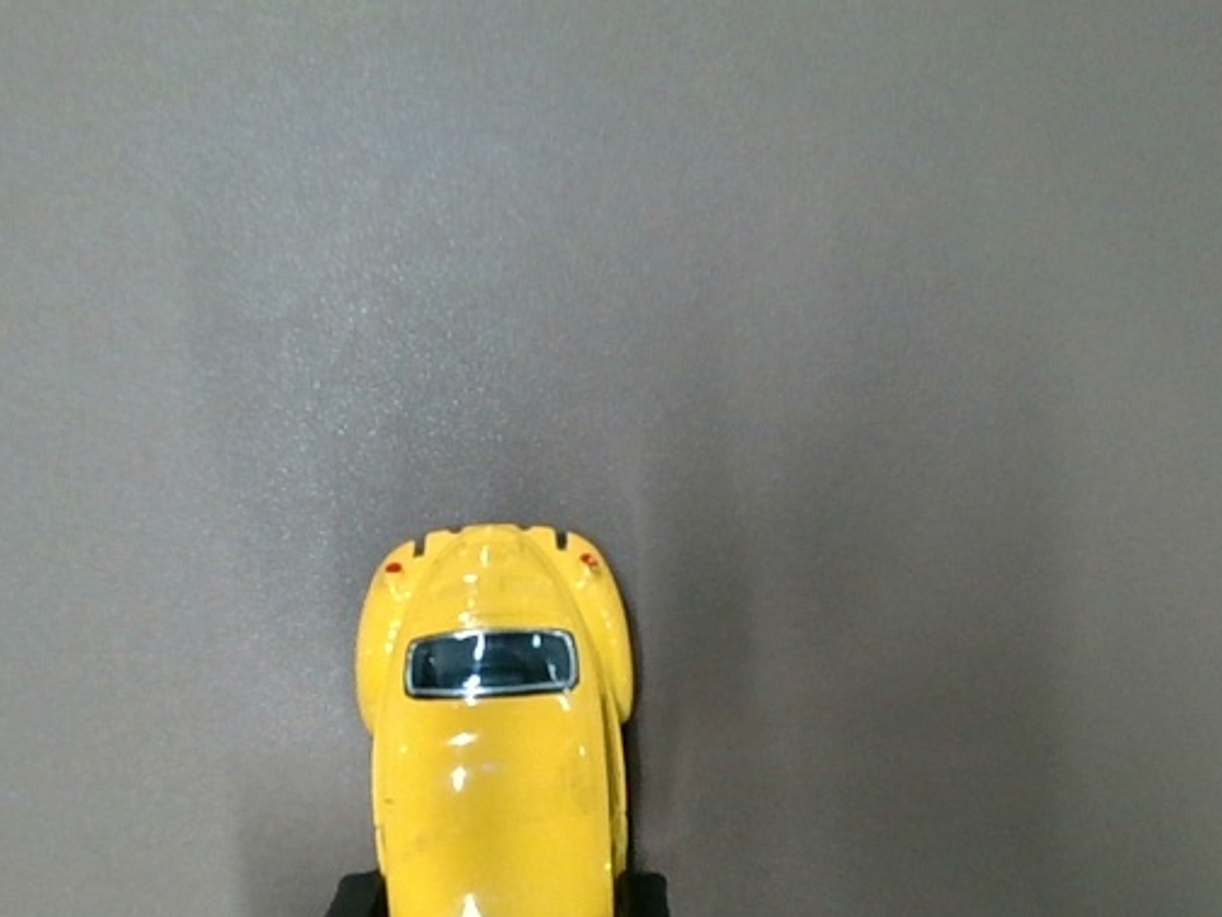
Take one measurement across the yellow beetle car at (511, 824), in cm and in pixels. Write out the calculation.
Real size ≈ 4.0 cm
Edge pixels: (377, 824), (624, 824)
Size in the image = 624 − 377 = 247 px
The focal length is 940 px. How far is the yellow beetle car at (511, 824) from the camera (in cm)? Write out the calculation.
Distance = focal length × real size ÷ size in the image = 940 × 4.0 ÷ 247 = 15.2 cm
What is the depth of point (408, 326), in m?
0.171
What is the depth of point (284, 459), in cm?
17.3
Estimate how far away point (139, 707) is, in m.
0.176
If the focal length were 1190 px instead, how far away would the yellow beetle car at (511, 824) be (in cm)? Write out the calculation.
Distance = focal length × real size ÷ size in the image = 1190 × 4.0 ÷ 247 = 19.3 cm
